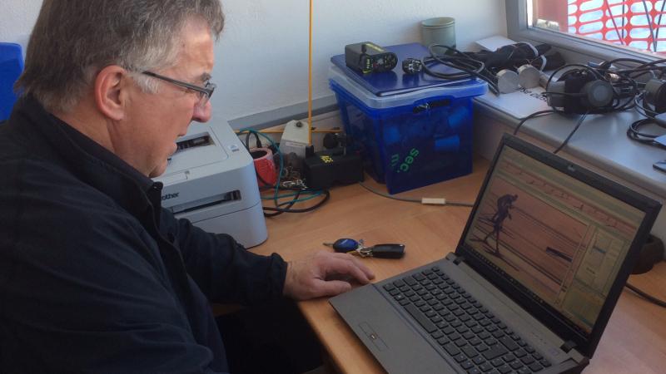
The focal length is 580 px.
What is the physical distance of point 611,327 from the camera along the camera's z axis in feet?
3.18

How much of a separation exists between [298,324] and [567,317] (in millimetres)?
972

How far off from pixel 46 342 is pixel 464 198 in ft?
3.22

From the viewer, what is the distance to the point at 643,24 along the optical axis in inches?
67.5

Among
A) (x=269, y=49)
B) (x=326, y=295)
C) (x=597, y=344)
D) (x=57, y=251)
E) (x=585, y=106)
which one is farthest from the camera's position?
(x=269, y=49)

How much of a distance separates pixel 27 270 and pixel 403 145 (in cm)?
94

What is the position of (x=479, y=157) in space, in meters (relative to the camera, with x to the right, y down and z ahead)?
(0.40, -0.08, 1.59)

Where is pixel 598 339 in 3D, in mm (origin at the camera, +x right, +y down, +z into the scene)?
(390, 224, 856)

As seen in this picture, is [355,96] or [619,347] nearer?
[619,347]

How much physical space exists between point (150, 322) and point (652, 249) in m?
0.90

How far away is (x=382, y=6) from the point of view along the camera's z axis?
1.63 m

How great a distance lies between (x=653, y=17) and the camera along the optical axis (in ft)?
5.54

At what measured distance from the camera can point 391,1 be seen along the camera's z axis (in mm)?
1633

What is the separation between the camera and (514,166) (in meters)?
1.03

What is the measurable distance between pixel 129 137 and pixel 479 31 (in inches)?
49.6

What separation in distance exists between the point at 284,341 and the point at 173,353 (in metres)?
1.02

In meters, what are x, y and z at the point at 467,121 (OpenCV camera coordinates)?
(0.34, -0.17, 1.47)

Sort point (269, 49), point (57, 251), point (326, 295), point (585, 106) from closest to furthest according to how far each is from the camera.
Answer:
point (57, 251) < point (326, 295) < point (585, 106) < point (269, 49)

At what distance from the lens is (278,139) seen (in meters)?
1.62

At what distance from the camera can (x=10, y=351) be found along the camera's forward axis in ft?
2.25

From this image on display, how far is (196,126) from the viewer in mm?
1387

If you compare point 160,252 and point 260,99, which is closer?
point 160,252

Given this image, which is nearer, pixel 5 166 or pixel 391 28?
pixel 5 166
